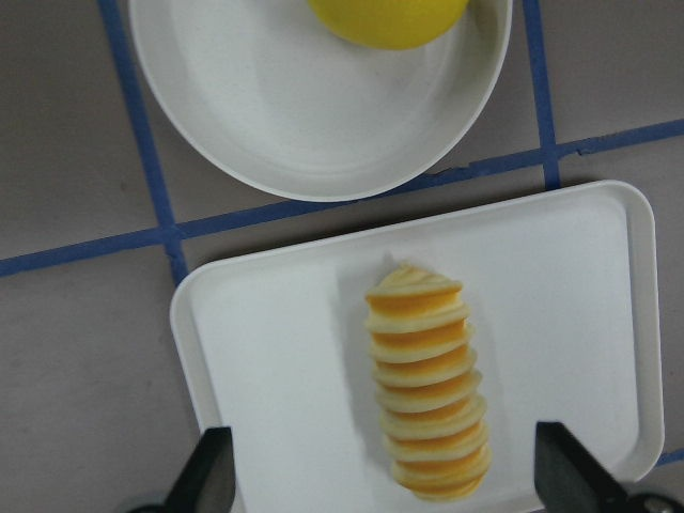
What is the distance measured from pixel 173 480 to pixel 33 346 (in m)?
0.124

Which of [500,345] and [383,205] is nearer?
[383,205]

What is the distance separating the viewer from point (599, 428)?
347mm

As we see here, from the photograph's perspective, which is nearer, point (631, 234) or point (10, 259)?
point (10, 259)

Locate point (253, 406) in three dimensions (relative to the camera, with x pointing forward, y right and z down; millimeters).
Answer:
(319, -61, 99)

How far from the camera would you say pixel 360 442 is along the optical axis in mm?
332

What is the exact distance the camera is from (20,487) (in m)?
0.319

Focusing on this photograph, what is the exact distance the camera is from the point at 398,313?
0.916 feet

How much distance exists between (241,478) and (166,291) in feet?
0.446

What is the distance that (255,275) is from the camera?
30.2cm

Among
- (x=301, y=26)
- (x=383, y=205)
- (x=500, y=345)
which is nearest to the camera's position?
(x=301, y=26)

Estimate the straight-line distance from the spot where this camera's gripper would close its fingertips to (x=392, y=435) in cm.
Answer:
14.7

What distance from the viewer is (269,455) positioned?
0.328 m

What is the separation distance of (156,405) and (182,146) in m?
0.164

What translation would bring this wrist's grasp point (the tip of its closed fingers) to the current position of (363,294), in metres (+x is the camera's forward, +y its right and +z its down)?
(0.151, -0.001, -0.034)

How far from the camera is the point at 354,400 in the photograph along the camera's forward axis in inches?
12.79

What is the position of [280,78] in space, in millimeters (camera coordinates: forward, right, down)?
(278, -38, -98)

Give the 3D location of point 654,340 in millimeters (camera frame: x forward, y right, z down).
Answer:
(330, 205, 59)

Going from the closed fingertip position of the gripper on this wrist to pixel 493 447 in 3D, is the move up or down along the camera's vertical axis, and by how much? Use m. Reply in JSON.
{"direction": "down", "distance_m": 0.075}

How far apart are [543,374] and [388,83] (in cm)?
21.6

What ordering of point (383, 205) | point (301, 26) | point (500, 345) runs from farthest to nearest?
point (500, 345), point (383, 205), point (301, 26)

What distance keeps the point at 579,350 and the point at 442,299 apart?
12.2 centimetres

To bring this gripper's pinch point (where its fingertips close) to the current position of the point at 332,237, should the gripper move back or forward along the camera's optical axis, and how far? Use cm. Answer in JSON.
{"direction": "forward", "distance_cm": 13.6}

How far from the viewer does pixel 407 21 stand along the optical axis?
9.26 inches

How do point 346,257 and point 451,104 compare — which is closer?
point 451,104

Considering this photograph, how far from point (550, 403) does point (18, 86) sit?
0.382 metres

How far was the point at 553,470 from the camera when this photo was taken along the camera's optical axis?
0.132 metres
